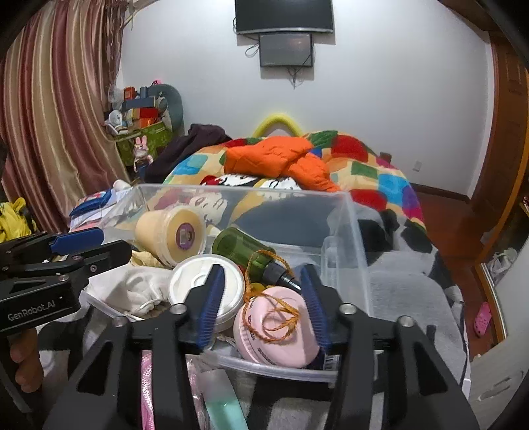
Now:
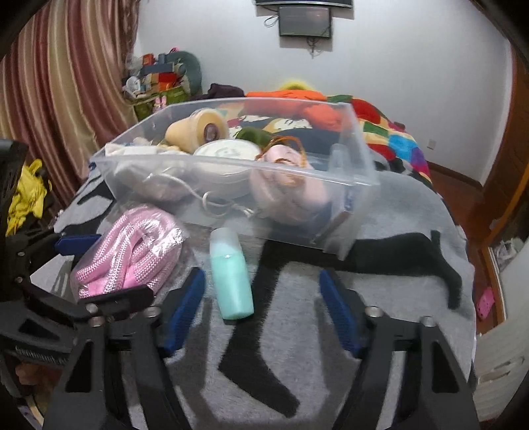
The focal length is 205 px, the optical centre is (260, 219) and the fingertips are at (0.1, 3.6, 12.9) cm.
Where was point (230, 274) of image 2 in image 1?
[229, 421]
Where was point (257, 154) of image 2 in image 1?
[240, 293]
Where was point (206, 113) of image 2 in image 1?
[179, 212]
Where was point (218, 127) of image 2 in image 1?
[194, 227]
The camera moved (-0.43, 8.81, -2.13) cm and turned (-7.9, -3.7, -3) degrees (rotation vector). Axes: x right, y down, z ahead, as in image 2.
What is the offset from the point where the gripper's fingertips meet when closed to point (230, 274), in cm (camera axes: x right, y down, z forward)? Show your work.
Same point in image 1: (229, 421)
Lens distortion: too large to triangulate
Depth by eye ≈ 13.0 cm
Right of the camera = (x − centre x) × depth / focal length = (230 − 260) × 13.0 / 205 = -1.9 cm
Down from the camera = (y − centre y) × depth / focal length = (274 − 219) × 13.0 / 205 = 3.5 cm
From the fingertips = (right, down, depth) − fingertips = (-1.9, 3.5, 13.0) − (0.1, 3.6, 12.9) = (-2.0, -0.1, 0.1) cm
Would closing now pinch that exact spot? maybe
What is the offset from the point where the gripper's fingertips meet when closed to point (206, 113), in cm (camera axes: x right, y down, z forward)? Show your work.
Same point in image 1: (179, 212)
Lens distortion: too large to triangulate
Depth by eye ≈ 20.8 cm
Right of the camera ≈ -6.3 cm
Down from the camera ≈ -12.3 cm
From the fingertips = (right, down, depth) − fingertips = (-6.3, -12.3, 20.8) − (0.1, 3.6, 12.9) = (-6.4, -15.9, 7.9) cm
Would closing now pinch that exact spot? no
